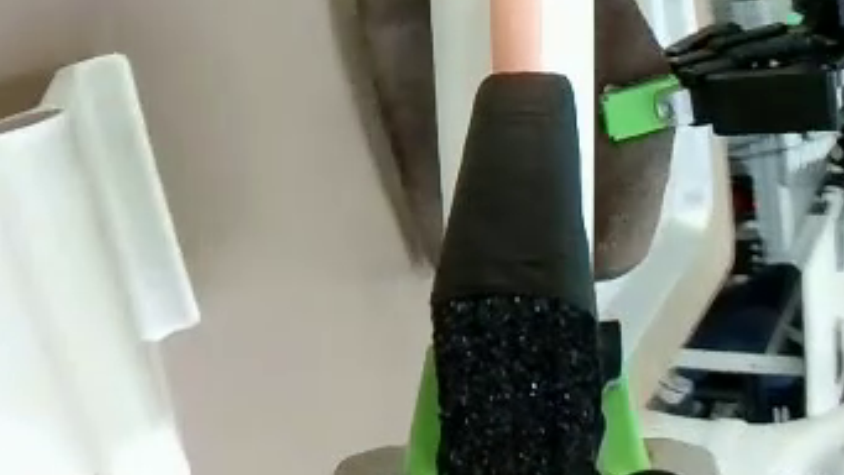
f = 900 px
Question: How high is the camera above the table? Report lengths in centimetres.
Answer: 27.7cm

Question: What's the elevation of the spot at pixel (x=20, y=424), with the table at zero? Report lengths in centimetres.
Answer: 5.4cm

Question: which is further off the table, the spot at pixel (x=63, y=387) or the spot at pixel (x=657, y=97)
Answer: the spot at pixel (x=657, y=97)

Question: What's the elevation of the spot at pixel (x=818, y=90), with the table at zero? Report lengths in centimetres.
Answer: 20.8cm

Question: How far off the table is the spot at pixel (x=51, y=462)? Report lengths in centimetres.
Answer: 5.7cm

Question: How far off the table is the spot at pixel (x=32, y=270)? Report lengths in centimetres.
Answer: 8.1cm

